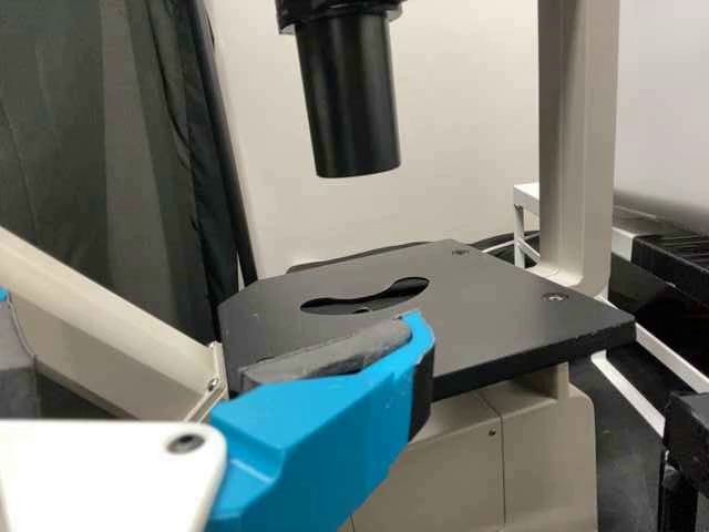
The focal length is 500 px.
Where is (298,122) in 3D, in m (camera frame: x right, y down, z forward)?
(-0.096, -0.257, 0.920)

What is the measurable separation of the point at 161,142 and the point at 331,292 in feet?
2.199

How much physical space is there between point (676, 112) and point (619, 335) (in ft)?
0.688

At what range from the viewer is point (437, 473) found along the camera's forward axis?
10.24 inches

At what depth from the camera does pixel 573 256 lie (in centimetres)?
30.9

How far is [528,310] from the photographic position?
24.8 cm

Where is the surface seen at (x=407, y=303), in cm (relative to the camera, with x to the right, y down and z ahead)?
(3.1, 2.3, 27.6)

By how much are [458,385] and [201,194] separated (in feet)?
2.676

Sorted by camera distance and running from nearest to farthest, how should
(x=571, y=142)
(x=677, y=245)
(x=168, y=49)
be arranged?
(x=571, y=142) < (x=677, y=245) < (x=168, y=49)

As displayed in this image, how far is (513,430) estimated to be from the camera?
0.268 m

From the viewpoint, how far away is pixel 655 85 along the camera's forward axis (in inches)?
14.30

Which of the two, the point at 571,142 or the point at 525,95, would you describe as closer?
the point at 571,142

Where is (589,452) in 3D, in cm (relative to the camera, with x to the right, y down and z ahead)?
(13.7, 10.9, 28.8)

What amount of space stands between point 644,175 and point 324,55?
0.286 meters

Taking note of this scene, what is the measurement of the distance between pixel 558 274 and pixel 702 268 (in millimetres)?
100

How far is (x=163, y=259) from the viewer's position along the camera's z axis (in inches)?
33.84

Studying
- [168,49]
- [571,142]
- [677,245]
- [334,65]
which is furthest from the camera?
[168,49]

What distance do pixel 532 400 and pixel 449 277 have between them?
0.083 meters

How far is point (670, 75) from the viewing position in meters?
0.348

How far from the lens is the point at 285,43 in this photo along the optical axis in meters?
0.880

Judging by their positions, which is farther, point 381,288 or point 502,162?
point 502,162

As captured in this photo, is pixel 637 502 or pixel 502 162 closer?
pixel 637 502

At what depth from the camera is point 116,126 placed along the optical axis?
75.4 cm
